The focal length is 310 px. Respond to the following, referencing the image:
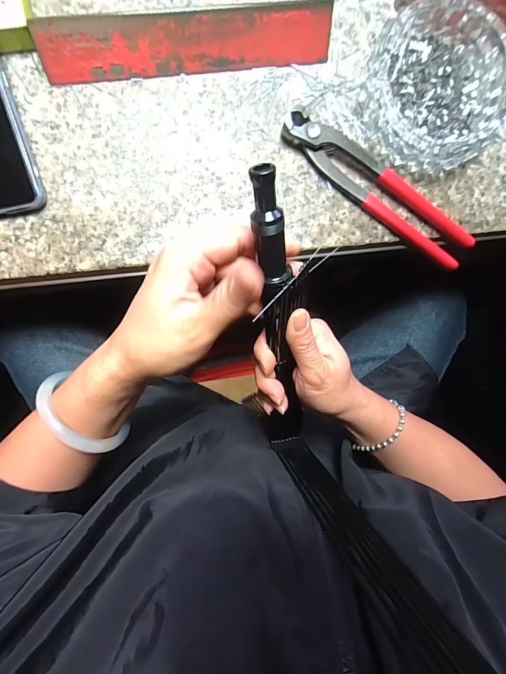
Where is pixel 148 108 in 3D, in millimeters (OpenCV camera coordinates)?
(-89, -190, 282)

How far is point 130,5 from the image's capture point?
0.925 ft

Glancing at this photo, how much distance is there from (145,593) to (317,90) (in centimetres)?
39.7

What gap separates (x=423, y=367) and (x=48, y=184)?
18.59 inches

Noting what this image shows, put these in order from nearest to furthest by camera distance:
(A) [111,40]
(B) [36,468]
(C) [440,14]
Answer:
(B) [36,468], (A) [111,40], (C) [440,14]

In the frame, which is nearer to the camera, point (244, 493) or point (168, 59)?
point (244, 493)

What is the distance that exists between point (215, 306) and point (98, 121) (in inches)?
8.77

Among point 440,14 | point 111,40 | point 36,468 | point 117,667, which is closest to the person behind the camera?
point 117,667

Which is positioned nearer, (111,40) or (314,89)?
(111,40)

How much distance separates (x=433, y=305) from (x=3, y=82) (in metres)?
0.503

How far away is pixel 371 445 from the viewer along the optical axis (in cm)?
29.1

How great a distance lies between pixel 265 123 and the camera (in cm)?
29.3

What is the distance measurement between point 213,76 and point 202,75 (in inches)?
0.39

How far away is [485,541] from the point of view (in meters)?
0.208

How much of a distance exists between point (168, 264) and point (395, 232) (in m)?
0.225

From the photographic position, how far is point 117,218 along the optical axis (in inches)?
10.90

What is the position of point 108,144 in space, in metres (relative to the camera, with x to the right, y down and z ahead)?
(-0.122, -0.159, 0.277)

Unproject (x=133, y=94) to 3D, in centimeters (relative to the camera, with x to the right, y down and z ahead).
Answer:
(-10.1, -19.9, 28.0)

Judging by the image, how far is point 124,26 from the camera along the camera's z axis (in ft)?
0.845

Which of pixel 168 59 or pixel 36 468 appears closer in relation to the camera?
pixel 36 468

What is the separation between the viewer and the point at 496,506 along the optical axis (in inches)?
10.00

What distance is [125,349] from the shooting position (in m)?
0.184

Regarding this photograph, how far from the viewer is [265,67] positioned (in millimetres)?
293
